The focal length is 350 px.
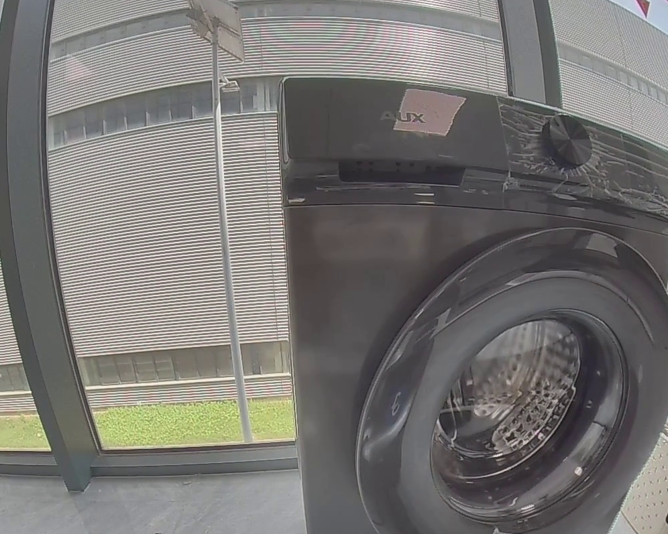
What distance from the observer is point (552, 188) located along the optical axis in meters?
0.342

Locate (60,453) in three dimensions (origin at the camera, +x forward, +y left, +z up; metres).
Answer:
(0.768, 0.840, -0.514)

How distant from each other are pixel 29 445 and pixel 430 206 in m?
1.483

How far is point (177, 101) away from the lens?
3.025ft

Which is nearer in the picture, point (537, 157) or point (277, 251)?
point (537, 157)

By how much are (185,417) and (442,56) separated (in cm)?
136.5

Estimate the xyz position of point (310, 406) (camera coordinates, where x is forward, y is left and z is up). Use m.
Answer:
(0.333, 0.023, -0.141)

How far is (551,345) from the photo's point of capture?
0.398 m

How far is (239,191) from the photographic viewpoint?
95.9cm

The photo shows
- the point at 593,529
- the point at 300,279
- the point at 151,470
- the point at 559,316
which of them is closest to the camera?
the point at 300,279

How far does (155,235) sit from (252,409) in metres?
0.602

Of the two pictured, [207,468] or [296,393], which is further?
[207,468]

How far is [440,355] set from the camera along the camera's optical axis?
1.050 ft

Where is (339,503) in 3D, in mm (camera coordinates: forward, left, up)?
(343, -9, -273)

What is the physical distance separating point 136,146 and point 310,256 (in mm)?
868

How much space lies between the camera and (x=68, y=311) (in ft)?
2.975

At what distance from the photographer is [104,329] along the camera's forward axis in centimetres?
93.0

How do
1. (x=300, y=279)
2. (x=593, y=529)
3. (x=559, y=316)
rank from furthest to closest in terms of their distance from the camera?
(x=593, y=529), (x=559, y=316), (x=300, y=279)

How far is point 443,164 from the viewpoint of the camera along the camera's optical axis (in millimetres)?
323

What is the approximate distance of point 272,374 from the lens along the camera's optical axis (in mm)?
1005

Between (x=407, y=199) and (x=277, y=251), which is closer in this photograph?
(x=407, y=199)

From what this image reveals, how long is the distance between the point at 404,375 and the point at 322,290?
11.1cm

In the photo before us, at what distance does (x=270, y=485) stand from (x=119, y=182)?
39.00 inches
